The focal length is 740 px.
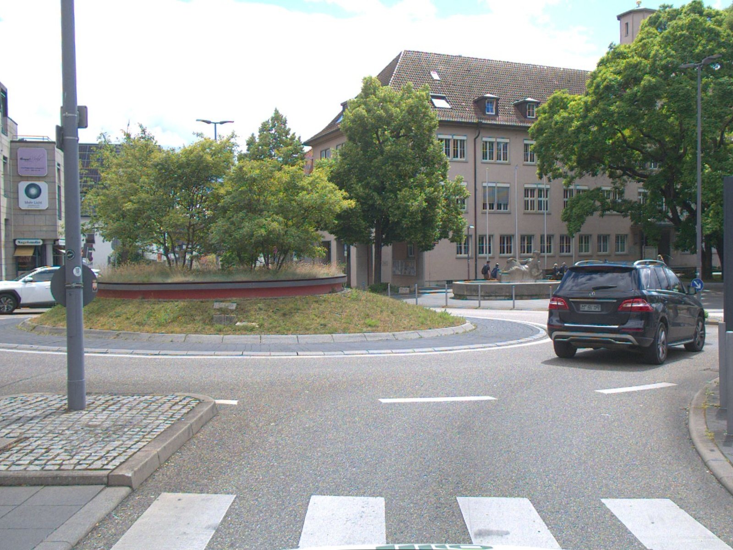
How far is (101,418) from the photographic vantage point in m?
6.92

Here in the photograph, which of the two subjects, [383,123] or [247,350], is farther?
[383,123]

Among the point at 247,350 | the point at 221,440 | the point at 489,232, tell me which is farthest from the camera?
the point at 489,232

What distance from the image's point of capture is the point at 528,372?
11.3 metres

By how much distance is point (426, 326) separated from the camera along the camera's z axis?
18.2m

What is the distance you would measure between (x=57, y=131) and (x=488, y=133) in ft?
168

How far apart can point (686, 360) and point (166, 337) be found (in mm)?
10406

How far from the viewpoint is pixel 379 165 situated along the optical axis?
42161 millimetres

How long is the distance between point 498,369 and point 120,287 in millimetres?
10484

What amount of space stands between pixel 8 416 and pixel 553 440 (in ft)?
16.3

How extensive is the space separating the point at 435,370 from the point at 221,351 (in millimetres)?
4605

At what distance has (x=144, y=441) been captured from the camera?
5.97m

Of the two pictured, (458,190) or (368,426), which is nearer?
(368,426)

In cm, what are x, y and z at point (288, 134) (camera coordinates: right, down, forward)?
(-690, -1195, 6616)

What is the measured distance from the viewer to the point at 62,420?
22.3 feet

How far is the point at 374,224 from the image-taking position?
145ft

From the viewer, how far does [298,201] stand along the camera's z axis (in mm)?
18541

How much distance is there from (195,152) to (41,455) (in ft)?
47.9

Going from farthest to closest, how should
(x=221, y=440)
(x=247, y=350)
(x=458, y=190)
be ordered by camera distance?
1. (x=458, y=190)
2. (x=247, y=350)
3. (x=221, y=440)

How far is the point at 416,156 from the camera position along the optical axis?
43.7 meters

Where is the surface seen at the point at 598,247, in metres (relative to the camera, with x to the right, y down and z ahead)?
(19.08, -2.18, 60.16)

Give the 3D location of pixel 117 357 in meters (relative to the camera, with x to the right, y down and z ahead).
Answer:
(-4.41, 1.39, 13.28)

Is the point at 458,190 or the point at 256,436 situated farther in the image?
the point at 458,190
